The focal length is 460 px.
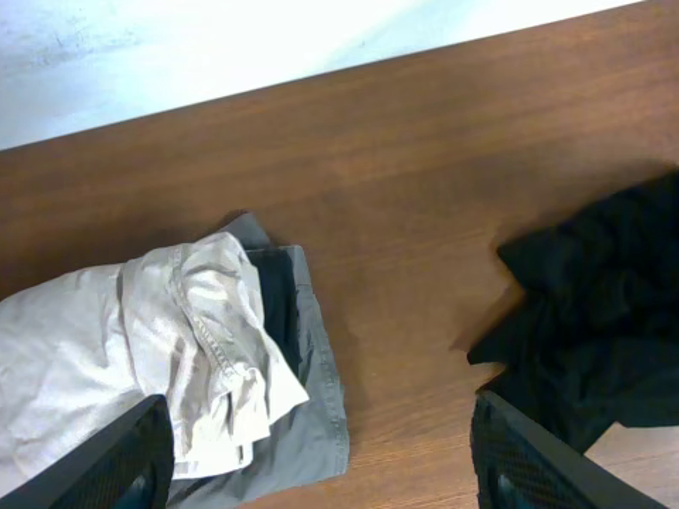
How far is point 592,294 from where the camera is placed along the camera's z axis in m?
0.473

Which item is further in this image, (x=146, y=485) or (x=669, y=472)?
(x=669, y=472)

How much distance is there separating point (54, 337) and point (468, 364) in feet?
1.256

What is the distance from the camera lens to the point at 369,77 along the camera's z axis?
55.5 centimetres

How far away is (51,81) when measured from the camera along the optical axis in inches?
18.35

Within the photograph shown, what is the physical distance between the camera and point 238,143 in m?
0.541

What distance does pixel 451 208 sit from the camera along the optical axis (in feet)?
1.680

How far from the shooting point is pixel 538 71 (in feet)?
1.800

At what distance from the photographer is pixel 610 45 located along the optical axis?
1.815ft

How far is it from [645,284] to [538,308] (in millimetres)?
113

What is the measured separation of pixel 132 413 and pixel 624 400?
0.473 meters

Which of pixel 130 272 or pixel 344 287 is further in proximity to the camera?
pixel 344 287

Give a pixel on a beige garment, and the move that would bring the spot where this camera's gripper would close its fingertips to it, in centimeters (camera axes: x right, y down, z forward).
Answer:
(57, 369), offset (-22.4, 5.9, 26.6)

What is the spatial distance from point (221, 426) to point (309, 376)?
0.332 ft

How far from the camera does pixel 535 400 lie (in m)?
0.438

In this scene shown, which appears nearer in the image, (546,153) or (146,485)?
(146,485)

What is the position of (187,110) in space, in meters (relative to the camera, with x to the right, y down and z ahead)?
(-0.186, -0.175, 0.554)

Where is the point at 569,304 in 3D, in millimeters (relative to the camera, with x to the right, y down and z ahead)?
(232, 51, 470)
